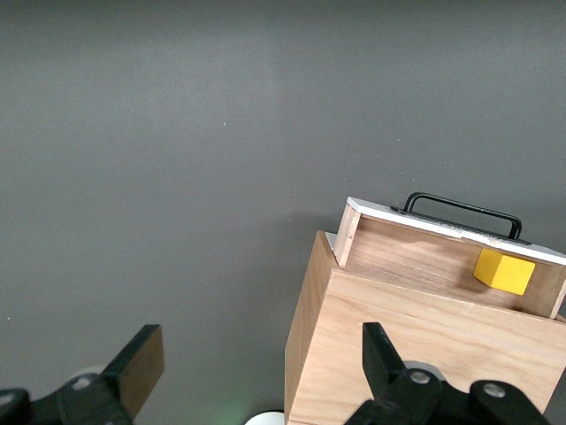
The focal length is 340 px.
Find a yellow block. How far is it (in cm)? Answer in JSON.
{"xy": [508, 274], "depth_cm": 46.1}
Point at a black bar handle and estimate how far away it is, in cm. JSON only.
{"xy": [516, 223], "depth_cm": 46.9}
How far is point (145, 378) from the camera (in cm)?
13.3
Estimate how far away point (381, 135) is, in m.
0.602
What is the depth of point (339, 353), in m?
0.457
